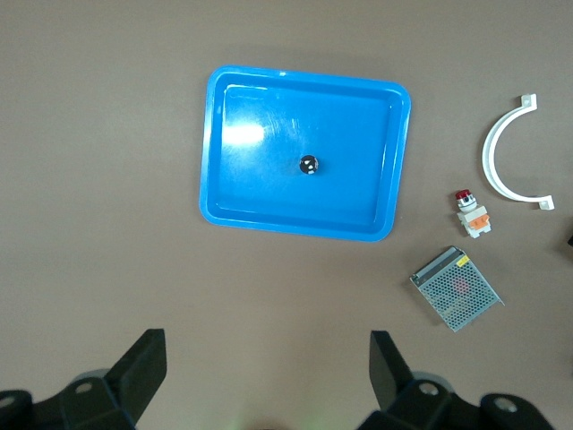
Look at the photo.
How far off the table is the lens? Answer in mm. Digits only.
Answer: 612
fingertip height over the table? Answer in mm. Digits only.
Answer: 460
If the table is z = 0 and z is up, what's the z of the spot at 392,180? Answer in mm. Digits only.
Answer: 29
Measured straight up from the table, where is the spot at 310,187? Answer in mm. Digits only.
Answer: 0
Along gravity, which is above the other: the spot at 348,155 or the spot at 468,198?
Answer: spot at 468,198
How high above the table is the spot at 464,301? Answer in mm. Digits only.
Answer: 36
